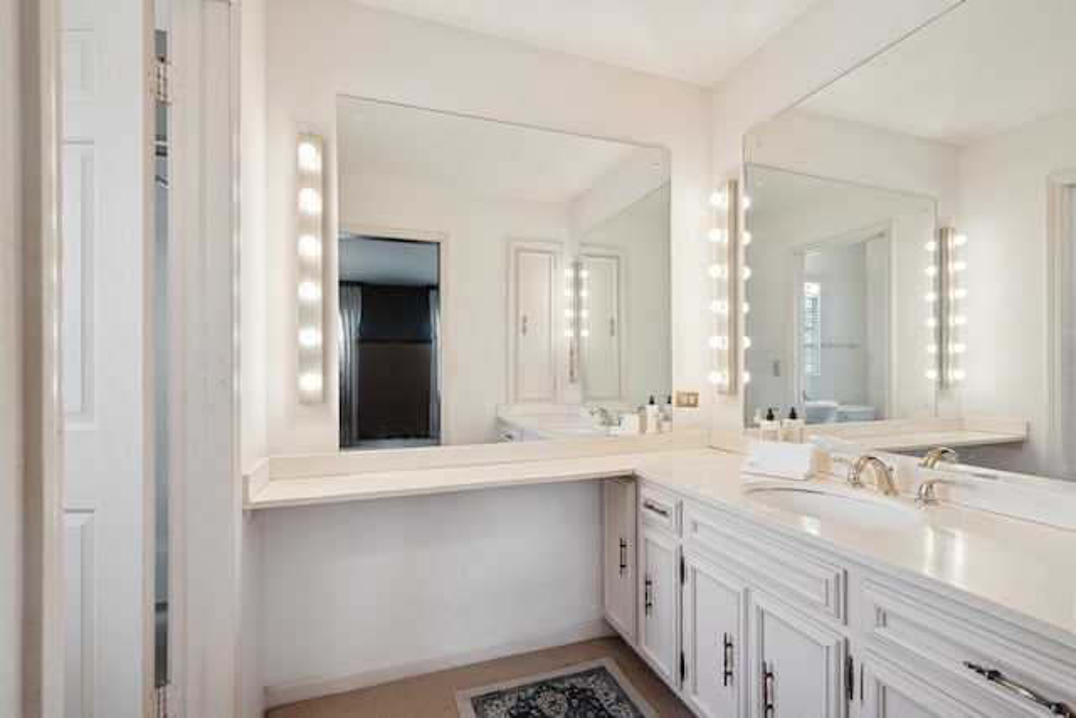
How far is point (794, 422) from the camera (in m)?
2.023
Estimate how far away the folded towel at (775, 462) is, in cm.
181.9
